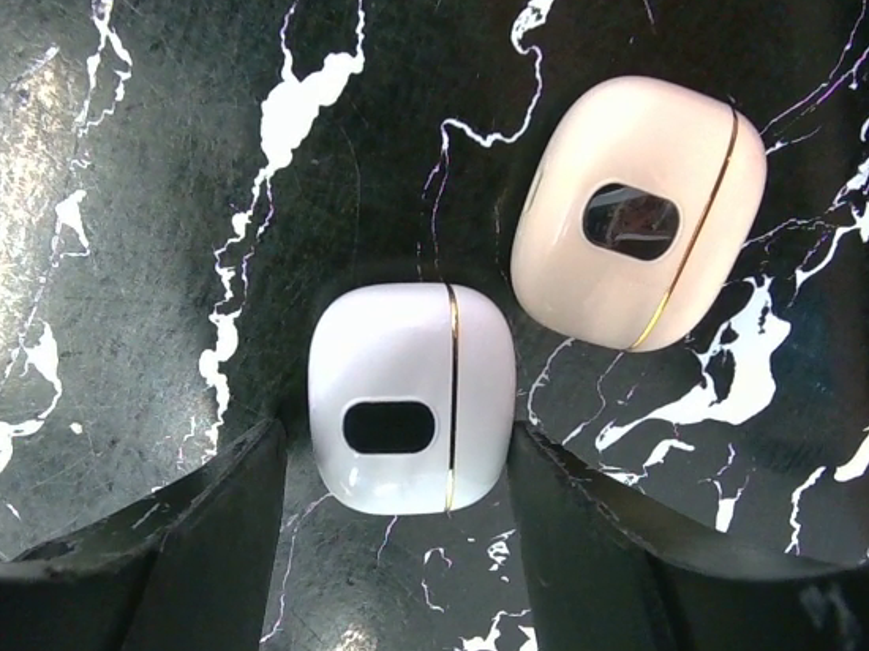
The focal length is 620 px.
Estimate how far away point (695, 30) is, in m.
0.129
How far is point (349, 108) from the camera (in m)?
0.128
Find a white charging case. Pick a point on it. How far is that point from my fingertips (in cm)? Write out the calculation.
Where the fingertips would meet: at (390, 430), depth ≈ 14.9 cm
White charging case: at (411, 362), depth ≈ 12.3 cm
Forward = object depth - fingertip depth = 12.3 - 14.9 = -2.6 cm
Right of the fingertips ≈ 0.4 cm
Down from the fingertips ≈ -1.7 cm
Straight-line distance = √(forward² + right² + down²) = √((-2.6)² + 0.4² + (-1.7)²) = 3.1 cm
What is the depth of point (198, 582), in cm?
8.7
